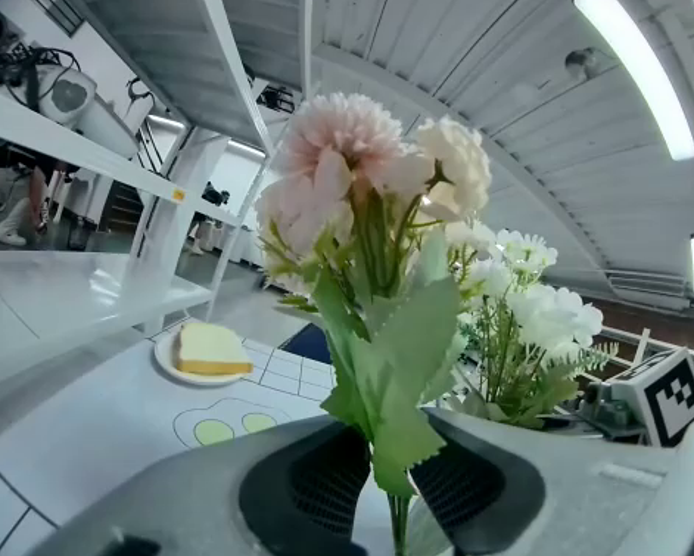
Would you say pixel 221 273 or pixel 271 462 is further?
pixel 221 273

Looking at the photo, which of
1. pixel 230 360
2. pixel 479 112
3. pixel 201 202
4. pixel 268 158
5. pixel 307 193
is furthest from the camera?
pixel 479 112

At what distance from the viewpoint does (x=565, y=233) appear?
2.303 meters

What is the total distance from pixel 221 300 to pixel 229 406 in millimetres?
3218

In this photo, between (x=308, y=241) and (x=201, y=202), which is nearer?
(x=308, y=241)

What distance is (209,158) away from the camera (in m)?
1.297

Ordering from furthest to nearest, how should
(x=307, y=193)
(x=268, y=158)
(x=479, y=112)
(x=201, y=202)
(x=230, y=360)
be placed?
(x=479, y=112) > (x=268, y=158) > (x=201, y=202) > (x=230, y=360) > (x=307, y=193)

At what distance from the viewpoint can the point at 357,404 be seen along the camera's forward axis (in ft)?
0.285

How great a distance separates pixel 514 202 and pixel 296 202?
3.531 meters

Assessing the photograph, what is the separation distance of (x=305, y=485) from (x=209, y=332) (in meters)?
0.377

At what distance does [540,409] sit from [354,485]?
166 millimetres

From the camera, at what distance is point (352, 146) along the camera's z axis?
9.5 centimetres

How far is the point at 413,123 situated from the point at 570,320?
2934 mm

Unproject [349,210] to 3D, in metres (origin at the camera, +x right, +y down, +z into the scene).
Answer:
(0.001, -0.030, 0.099)

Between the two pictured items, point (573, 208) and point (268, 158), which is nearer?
point (268, 158)

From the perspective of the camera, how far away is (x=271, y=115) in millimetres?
3771

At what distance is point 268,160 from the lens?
46.25 inches

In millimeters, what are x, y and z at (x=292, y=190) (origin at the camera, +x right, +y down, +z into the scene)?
(-26, -41, 105)

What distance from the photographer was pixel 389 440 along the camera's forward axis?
74 mm

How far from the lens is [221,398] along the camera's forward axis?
0.274 m

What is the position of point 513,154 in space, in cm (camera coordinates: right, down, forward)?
(174.7, -143.1, 187.9)

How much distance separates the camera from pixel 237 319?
107.00 inches

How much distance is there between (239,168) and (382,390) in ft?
18.459
